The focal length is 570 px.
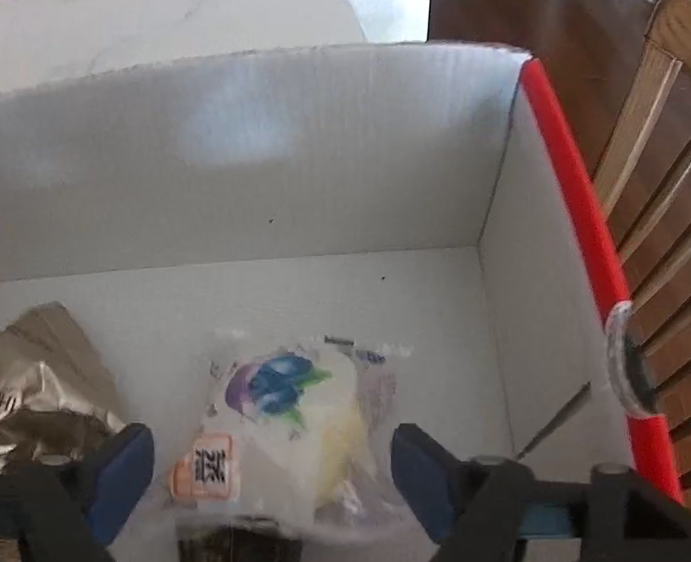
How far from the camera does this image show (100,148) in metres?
0.192

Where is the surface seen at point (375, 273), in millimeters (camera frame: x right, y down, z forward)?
(13, -3, 253)

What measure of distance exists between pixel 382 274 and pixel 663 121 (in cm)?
157.6

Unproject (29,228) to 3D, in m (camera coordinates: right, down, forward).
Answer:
(-0.138, -0.024, 0.222)

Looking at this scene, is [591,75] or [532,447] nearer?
[532,447]

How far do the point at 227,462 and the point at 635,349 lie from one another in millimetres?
104

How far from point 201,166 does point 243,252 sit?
0.056 metres

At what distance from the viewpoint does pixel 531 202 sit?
0.181 meters

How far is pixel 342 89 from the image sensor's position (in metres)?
0.182

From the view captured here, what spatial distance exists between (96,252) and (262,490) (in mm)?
161

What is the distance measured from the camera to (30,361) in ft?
0.592

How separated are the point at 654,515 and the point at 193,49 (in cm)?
37.1

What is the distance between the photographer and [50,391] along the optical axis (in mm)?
177

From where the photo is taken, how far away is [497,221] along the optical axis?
0.224 metres

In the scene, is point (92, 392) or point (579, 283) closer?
point (579, 283)

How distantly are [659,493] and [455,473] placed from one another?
0.038 m

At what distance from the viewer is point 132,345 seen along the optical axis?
234 millimetres

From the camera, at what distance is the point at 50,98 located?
17.0 cm

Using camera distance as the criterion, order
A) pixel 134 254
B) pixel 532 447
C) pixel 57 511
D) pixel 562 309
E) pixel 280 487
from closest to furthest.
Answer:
1. pixel 57 511
2. pixel 280 487
3. pixel 562 309
4. pixel 532 447
5. pixel 134 254

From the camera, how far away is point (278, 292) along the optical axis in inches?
9.77

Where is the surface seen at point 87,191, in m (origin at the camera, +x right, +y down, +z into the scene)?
(-0.102, -0.037, 0.209)

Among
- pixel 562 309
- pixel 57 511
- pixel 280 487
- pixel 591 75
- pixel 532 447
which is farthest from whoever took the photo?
pixel 591 75

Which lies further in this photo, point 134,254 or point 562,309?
point 134,254
